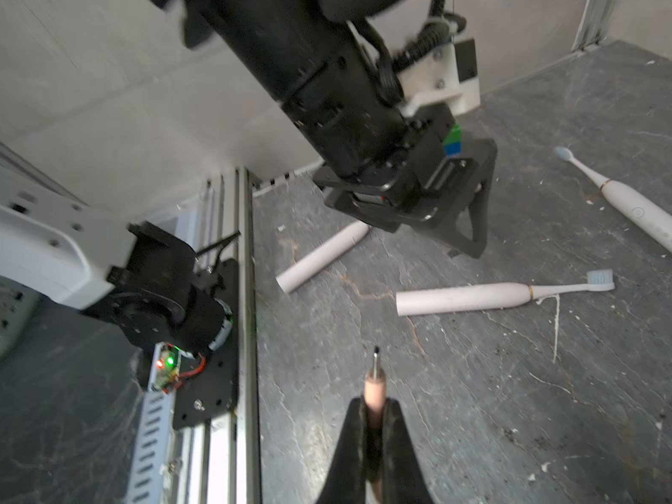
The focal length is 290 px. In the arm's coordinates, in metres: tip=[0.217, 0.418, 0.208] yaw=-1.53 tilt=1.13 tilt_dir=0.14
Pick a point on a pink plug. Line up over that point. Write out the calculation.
Pink plug: pixel (376, 379)
Going straight down, the gripper lands at: (378, 412)
Error right in the image ≈ 0.003 m
Error up in the image ≈ 0.005 m
Image right, in the arm's axes = (cos(yaw), sin(yaw)) = (cos(-1.53), sin(-1.53)) = (0.041, -0.999)
Image up, in the arm's axes = (-sin(yaw), cos(yaw)) = (0.999, 0.041)
Move = error right × image right + error up × image up = 0.003 × (0.041, -0.999) + 0.005 × (0.999, 0.041) = (0.005, -0.003) m
Target = tip + move = (0.217, 0.418) + (0.005, -0.003) = (0.222, 0.415) m
Distance to move = √(0.005² + (-0.003)²) = 0.006 m
Lined up before the move (within 0.02 m)? 0.006 < 0.02, so yes
